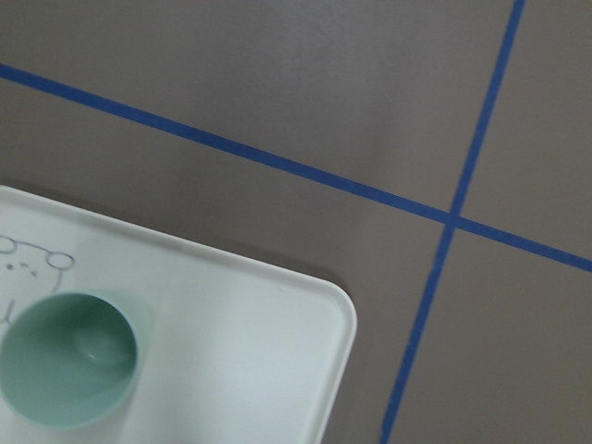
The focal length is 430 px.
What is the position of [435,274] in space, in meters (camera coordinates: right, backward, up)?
(0.117, -0.360, -0.045)

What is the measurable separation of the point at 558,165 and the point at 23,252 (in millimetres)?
443

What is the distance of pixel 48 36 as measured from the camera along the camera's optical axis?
0.311 meters

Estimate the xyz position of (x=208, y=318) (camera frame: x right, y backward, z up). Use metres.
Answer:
(-0.069, -0.335, -0.077)

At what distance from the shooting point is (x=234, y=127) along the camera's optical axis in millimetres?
332

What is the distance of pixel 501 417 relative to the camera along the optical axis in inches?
14.66

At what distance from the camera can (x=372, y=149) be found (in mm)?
349

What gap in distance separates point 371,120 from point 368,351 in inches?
7.50

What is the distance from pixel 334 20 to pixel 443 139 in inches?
5.18

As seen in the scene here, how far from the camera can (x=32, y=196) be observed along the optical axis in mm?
315

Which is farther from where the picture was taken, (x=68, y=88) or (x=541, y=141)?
(x=541, y=141)

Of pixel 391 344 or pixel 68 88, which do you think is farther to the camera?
pixel 391 344

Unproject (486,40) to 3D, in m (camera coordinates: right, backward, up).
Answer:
(0.161, -0.361, 0.153)

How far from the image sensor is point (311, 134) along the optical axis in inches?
13.44

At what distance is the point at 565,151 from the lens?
14.77 inches

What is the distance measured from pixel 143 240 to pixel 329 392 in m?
0.193

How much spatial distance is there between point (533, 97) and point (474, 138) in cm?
6.6

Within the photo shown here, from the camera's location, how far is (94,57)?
0.316 metres

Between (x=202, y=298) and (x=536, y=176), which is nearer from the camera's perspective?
(x=202, y=298)

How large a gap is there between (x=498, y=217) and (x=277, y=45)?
9.21 inches

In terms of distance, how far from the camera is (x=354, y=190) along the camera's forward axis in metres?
0.348
